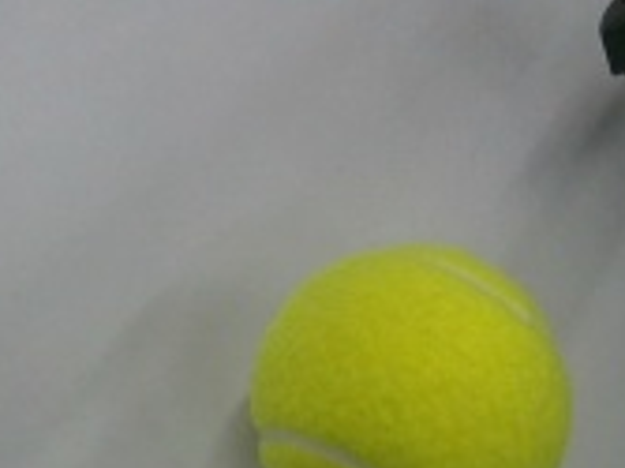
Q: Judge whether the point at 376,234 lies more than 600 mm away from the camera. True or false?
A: False.
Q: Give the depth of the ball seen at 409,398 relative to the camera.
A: ~146 mm.
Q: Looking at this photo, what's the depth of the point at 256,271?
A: ~218 mm.
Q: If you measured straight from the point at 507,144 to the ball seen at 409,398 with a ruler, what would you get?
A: ~150 mm.
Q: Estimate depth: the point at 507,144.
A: ~276 mm.
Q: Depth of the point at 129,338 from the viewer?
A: ~194 mm.
